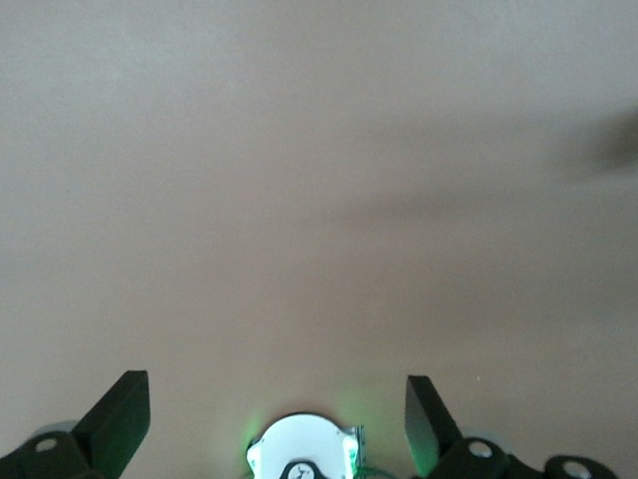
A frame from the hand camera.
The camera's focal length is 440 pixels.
1. How far from the camera would you say the point at (600, 377) is? Use centimetres.
~75.1 centimeters
2. Would you say the point at (632, 236) sits under 30 centimeters away from the camera?
no
3. Please tell me the depth of the point at (462, 131) as seen from the camera. Use centimetres.
~59.6 centimeters
4. how far between the point at (30, 249) and the point at (426, 204)
Use centimetres.
~56.9 centimeters
5. Tell me the distance from the camera to the point at (426, 204). Use centimetres.
~62.7 centimeters
6. How far is the point at (30, 249) from where the picture was taken? Use centimetres.
~60.7 centimeters
